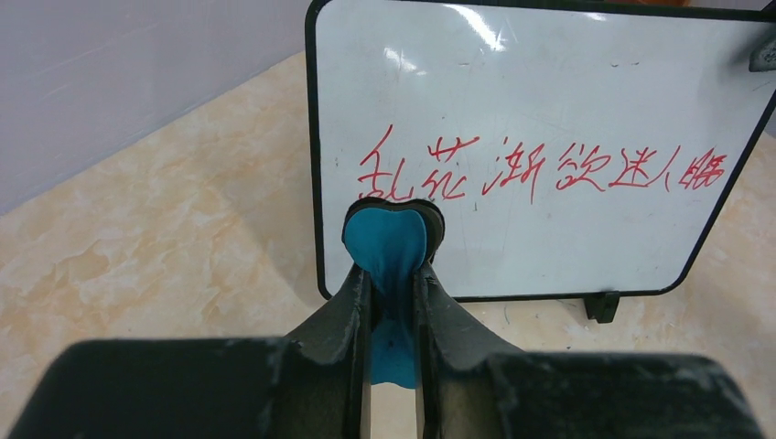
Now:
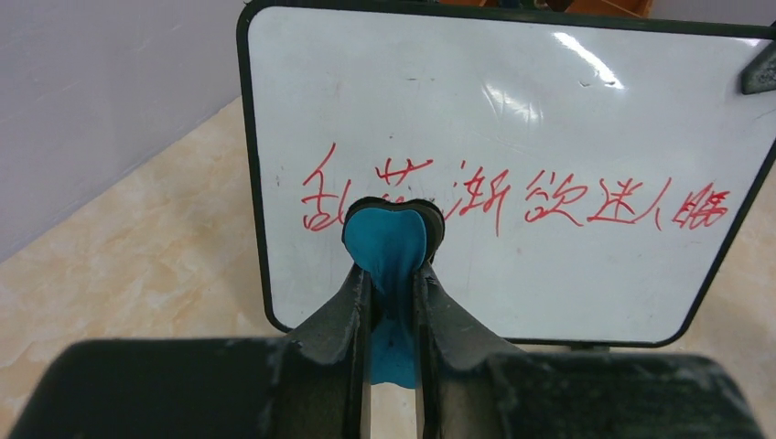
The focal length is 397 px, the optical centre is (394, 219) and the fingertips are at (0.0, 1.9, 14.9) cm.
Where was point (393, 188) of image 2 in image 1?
[442, 165]
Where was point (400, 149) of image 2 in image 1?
[450, 128]
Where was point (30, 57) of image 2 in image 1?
out of view
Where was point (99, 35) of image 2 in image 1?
out of view
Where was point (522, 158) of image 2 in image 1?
[557, 133]
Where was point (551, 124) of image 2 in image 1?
[582, 102]
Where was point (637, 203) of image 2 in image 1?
[651, 169]
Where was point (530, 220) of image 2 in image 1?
[560, 188]
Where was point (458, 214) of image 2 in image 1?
[499, 185]
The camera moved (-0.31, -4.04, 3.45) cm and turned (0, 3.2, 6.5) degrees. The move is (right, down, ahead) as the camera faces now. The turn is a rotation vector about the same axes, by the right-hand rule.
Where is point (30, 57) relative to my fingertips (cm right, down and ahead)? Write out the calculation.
In image 1: out of view, so can't triangulate
Depth ≈ 23.7 cm
Right of the camera ≈ -22.0 cm
Down from the camera ≈ -9.8 cm
Offset = (right, down, depth) − fingertips = (-22.0, -9.8, 23.7) − (0.0, 1.9, 14.9) = (-22.0, -11.7, 8.8) cm
Between the fingers? no
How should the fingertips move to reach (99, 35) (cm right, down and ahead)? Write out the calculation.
In image 1: out of view, so can't triangulate
Depth ≈ 25.9 cm
Right of the camera ≈ -19.6 cm
Down from the camera ≈ -12.2 cm
Offset = (right, down, depth) − fingertips = (-19.6, -12.2, 25.9) − (0.0, 1.9, 14.9) = (-19.6, -14.1, 11.0) cm
Between the fingers? no
